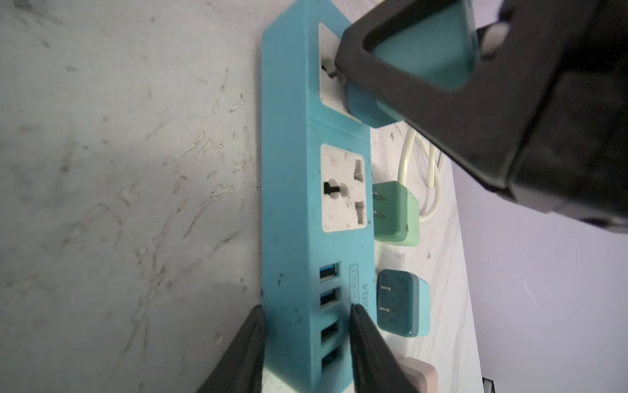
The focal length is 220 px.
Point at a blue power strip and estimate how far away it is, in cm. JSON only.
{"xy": [317, 261], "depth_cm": 8.6}
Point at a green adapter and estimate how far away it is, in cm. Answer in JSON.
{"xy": [395, 203], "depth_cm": 16.2}
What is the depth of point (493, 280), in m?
0.436
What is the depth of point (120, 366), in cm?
6.7
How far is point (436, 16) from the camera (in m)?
0.074
